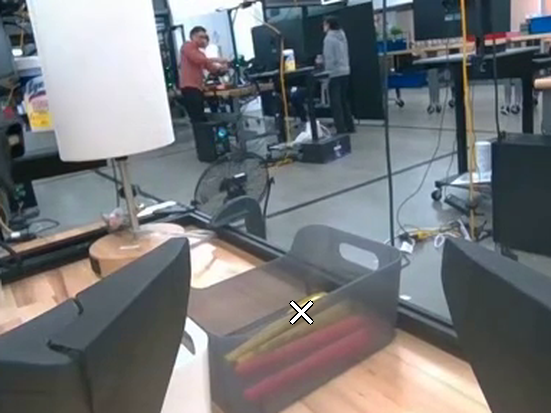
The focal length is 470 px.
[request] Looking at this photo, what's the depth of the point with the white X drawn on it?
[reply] 35.8 centimeters
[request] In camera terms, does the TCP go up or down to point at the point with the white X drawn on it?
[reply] down
